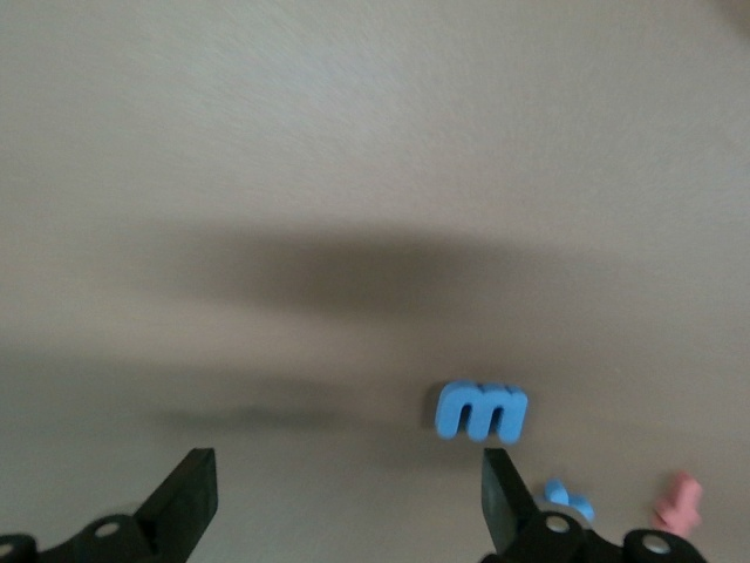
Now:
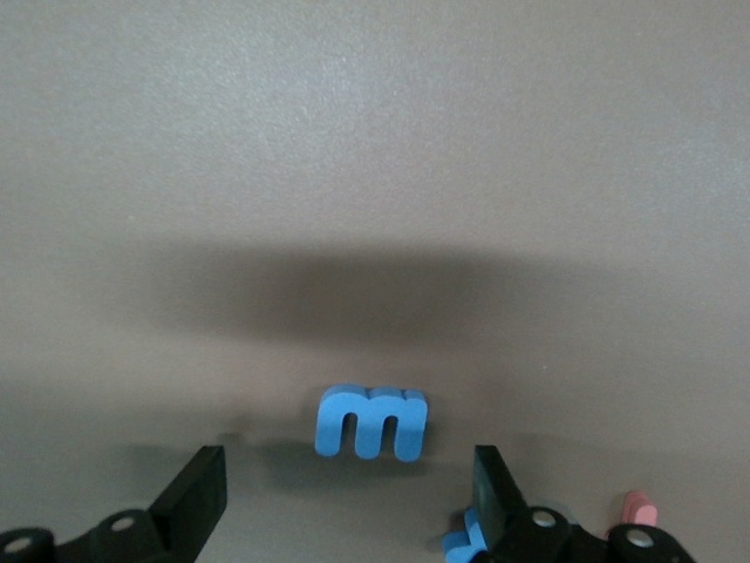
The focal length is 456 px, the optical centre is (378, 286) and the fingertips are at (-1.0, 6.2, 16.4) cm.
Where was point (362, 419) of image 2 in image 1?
[476, 409]
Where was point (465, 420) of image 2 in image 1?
[554, 410]
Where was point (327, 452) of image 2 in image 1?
[447, 435]
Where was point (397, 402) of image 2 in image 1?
[505, 396]
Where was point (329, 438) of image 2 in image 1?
[449, 424]
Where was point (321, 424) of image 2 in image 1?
[444, 413]
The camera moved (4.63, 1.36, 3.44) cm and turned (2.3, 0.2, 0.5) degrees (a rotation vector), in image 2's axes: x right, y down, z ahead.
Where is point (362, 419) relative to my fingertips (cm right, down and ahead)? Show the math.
In image 1: (476, 409)
Lens distortion: small
With the camera's turn undone = (476, 409) rotated by (-2.3, -0.2, -0.5) degrees = (477, 428)
Shift in x = 477 - 362 = 115 px
Pixels from centre = 477 - 378 = 99 px
Depth = (focal length · move right - pixels from centre · move ahead) / shift = (456 · 4.63 - 99 · 3.44) / 115 = (2111.28 - 340.56) / 115 = 1770.72 / 115 = 15.4 cm
Right of the camera = (x - centre x) · depth / focal length = (362 - 378) · 15.4 / 456 = -0.5 cm
Down from the camera = (y - centre y) · depth / focal length = (419 - 286) · 15.4 / 456 = 4.5 cm
From the fingertips = (right, down, depth) - fingertips = (-0.5, 4.5, 15.4) - (-1.0, 6.2, 16.4) = (0.5, -1.7, -1.0) cm
Is that point where the fingertips would close? maybe
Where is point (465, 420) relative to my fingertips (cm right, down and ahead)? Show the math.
In image 1: (554, 410)
Lens distortion: small
With the camera's turn undone = (554, 410) rotated by (-2.3, -0.2, -0.5) degrees = (555, 428)
Shift in x = 555 - 465 = 90 px
Pixels from centre = 555 - 378 = 177 px
Depth = (focal length · move right - pixels from centre · move ahead) / shift = (456 · 4.63 - 177 · 3.44) / 90 = (2111.28 - 608.88) / 90 = 1502.4 / 90 = 16.7 cm
Right of the camera = (x - centre x) · depth / focal length = (465 - 378) · 16.7 / 456 = 3.2 cm
Down from the camera = (y - centre y) · depth / focal length = (420 - 286) · 16.7 / 456 = 4.9 cm
From the fingertips = (right, down, depth) - fingertips = (3.2, 4.9, 16.7) - (-1.0, 6.2, 16.4) = (4.2, -1.3, 0.3) cm
Is that point where the fingertips would close? maybe
